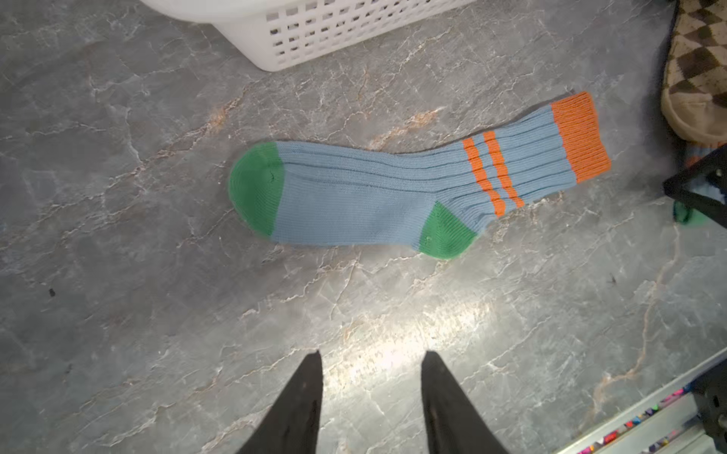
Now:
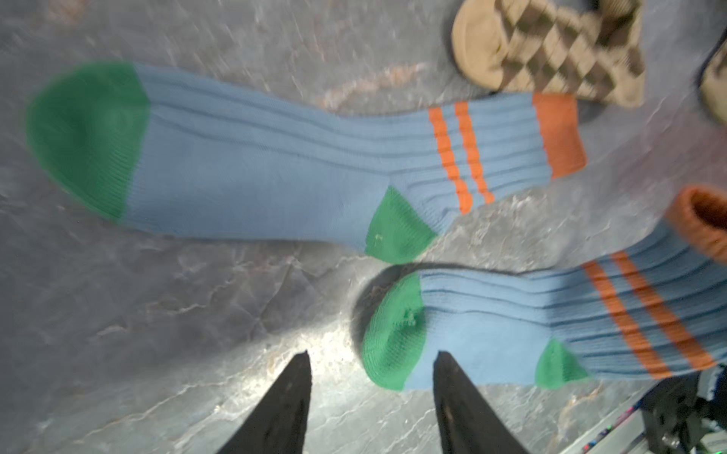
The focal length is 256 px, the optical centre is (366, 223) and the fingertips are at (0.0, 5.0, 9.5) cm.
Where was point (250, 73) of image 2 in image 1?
[319, 138]
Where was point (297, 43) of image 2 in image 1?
[348, 112]
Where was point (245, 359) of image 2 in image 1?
[329, 332]
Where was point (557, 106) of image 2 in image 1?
[579, 118]
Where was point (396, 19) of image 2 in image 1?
[417, 78]
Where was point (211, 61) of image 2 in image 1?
[295, 134]
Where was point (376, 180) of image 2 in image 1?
[426, 198]
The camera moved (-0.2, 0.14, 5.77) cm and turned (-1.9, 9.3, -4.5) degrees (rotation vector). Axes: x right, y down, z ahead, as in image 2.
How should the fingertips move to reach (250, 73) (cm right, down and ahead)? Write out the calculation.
Match in image 1: (319, 138)
Lens distortion: small
Without the rotation = (319, 138) rotated by (1.9, -9.3, 4.5) degrees = (281, 119)
Shift in y = 119 - 73 = 46 px
Pixels from centre = 119 - 223 = -104 px
Depth = (focal length × move down - pixels from centre × move ahead) / shift = (256 × 0.14 - (-104) × 5.77) / 46 = (35.84 - (-600.08)) / 46 = 635.92 / 46 = 13.8 cm
Right of the camera ≈ -6.3 cm
Down from the camera ≈ -7.6 cm
Offset = (right, down, depth) - fingertips = (-6.3, -7.6, 13.8) - (0.0, 5.0, 9.5) = (-6.3, -12.6, 4.3) cm
Would the fingertips close on that exact spot? no
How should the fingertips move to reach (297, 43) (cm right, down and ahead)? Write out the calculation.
Match in image 1: (348, 112)
Lens distortion: small
Without the rotation = (348, 112) rotated by (1.9, -9.3, 4.5) degrees = (314, 96)
Shift in y = 96 - 43 = 53 px
Pixels from centre = 96 - 223 = -127 px
Depth = (focal length × move down - pixels from centre × move ahead) / shift = (256 × 0.14 - (-127) × 5.77) / 53 = (35.84 - (-732.79)) / 53 = 768.63 / 53 = 14.5 cm
Right of the camera ≈ -3.9 cm
Down from the camera ≈ -9.6 cm
Offset = (right, down, depth) - fingertips = (-3.9, -9.6, 14.5) - (0.0, 5.0, 9.5) = (-3.9, -14.6, 5.0) cm
Would the fingertips close on that exact spot? no
